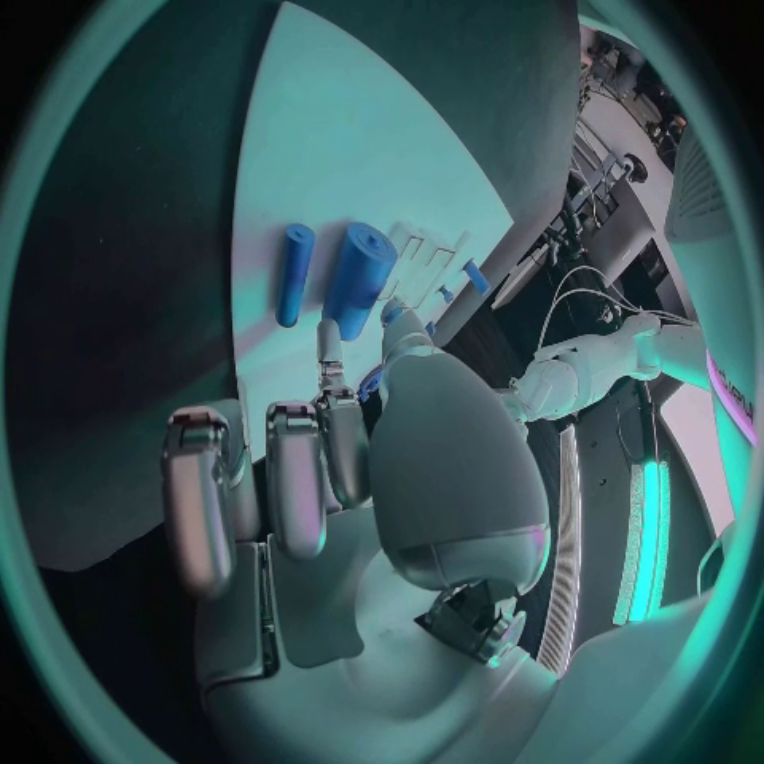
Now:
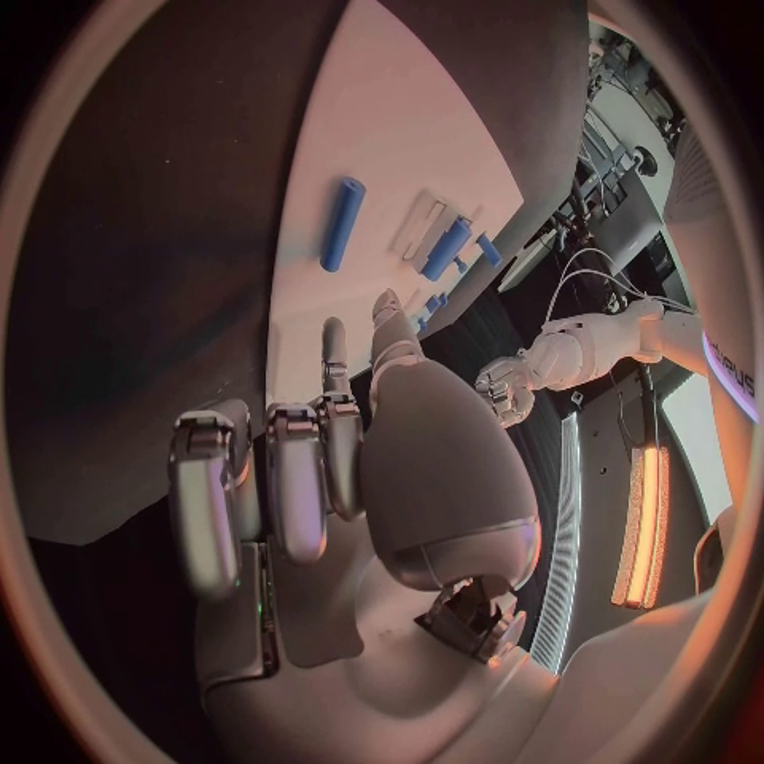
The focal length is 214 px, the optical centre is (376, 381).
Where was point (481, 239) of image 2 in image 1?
[468, 266]
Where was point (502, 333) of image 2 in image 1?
[497, 350]
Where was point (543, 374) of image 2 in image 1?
[536, 408]
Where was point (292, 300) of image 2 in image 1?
[256, 352]
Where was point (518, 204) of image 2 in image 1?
[507, 226]
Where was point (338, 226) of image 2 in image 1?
[290, 281]
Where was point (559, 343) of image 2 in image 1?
[552, 372]
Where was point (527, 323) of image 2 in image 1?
[522, 340]
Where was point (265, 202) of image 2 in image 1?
[208, 263]
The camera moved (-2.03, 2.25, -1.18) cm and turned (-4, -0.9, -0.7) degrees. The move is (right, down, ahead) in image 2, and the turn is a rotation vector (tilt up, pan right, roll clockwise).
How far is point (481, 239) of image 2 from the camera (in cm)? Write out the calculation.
In image 1: (468, 266)
Lens distortion: too large to triangulate
Depth ~ 26.2 cm
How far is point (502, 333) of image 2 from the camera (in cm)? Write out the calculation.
In image 1: (497, 350)
Lens distortion: too large to triangulate
Depth ~ 208.6 cm
